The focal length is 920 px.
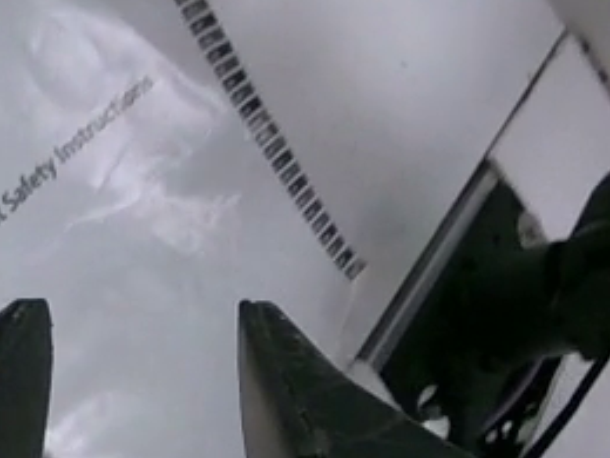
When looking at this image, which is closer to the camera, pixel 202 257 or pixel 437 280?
pixel 202 257

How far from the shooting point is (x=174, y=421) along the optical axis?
387mm

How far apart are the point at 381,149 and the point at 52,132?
22.3 cm

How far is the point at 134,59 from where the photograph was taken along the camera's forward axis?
422mm

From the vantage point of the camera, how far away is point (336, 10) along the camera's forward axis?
1.786ft

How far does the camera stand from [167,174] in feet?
1.374

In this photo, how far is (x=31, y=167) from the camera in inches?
14.42

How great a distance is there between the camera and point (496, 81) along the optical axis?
658 mm

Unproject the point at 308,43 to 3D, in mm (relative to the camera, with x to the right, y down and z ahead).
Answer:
(1, -104, 518)

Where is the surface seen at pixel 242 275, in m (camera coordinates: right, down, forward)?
(-0.030, 0.022, 0.437)

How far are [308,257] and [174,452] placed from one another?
0.434 ft

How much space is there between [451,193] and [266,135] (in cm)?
15.6

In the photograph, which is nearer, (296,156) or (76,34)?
(76,34)

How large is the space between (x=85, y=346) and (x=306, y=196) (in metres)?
0.162

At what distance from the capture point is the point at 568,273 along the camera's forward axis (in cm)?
47.6

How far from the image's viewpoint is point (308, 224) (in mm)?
480

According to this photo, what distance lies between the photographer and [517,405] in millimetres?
558

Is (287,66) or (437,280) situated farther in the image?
(437,280)

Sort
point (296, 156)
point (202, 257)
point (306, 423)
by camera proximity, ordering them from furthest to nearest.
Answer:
1. point (296, 156)
2. point (202, 257)
3. point (306, 423)

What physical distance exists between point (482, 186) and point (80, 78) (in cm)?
30.1

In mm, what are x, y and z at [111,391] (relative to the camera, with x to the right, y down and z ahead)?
(-79, 66, 368)

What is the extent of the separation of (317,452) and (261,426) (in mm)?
27

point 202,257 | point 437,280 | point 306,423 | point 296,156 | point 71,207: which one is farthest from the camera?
point 437,280
